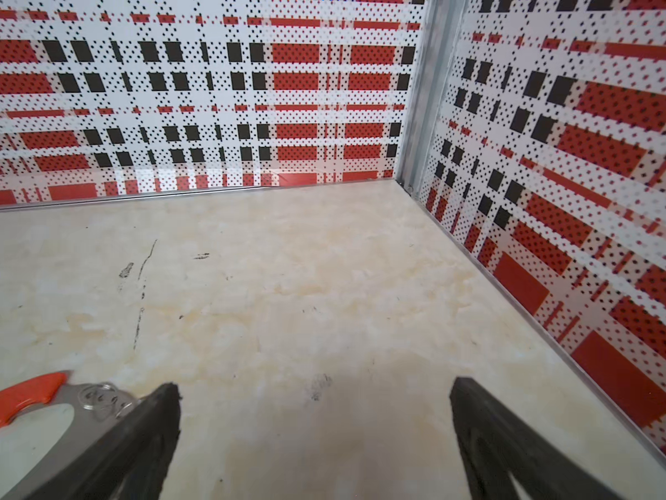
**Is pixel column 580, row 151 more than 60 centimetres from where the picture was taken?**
no

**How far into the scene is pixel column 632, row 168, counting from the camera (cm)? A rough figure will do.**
24 centimetres.

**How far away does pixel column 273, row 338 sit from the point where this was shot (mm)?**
It's about 238 millimetres away.

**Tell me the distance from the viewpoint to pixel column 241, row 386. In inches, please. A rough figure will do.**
About 8 inches.

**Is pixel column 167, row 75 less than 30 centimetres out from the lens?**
no

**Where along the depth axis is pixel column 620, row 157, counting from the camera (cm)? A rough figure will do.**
Approximately 25 centimetres.

